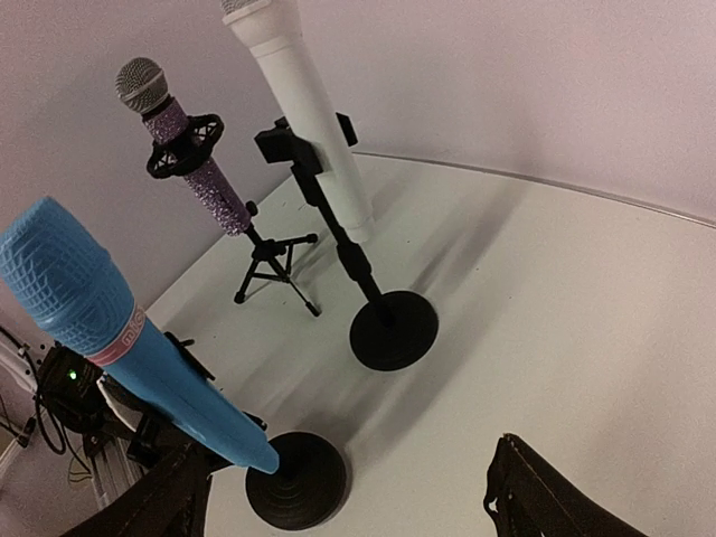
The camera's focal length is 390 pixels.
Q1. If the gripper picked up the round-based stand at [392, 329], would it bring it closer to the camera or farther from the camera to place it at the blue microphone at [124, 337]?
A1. Closer

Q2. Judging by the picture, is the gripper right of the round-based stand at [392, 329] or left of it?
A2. Left

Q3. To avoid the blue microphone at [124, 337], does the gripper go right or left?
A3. Right

